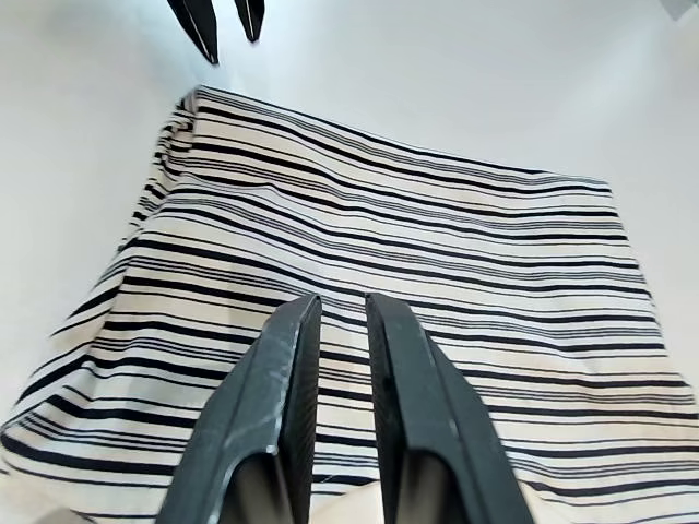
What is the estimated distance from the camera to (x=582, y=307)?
220 millimetres

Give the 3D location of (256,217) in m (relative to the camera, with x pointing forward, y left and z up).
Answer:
(0.189, 0.052, 0.036)

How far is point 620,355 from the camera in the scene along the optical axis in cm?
21.1

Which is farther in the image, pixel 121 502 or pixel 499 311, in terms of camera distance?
pixel 499 311

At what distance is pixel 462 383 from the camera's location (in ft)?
0.21

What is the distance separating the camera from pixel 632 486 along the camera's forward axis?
7.00 inches

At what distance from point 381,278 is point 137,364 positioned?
0.13 m

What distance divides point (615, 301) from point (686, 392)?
0.230ft

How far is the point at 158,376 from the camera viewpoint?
148 mm

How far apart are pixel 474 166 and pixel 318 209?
0.13 metres

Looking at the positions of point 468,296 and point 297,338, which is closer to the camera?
point 297,338

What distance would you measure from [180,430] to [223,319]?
0.05 m

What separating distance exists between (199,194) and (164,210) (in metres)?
0.02

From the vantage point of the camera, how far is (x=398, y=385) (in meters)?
0.06

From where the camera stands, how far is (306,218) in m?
0.20

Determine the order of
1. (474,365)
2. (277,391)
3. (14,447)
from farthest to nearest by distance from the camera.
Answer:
(474,365), (14,447), (277,391)

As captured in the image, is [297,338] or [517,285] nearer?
[297,338]

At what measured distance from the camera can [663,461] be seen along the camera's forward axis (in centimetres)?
18.8

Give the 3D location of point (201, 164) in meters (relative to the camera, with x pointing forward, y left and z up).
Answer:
(0.198, 0.087, 0.070)

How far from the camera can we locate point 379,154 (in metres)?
0.24

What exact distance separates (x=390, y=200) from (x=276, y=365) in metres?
0.18

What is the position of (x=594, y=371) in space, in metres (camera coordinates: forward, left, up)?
(0.202, -0.150, -0.055)

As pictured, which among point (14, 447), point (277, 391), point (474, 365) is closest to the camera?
point (277, 391)
